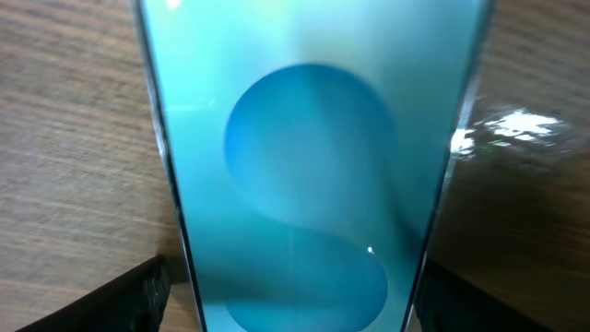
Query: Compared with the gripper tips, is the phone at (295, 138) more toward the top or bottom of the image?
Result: top
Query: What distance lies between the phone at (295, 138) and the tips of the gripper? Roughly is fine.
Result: approx. 2in
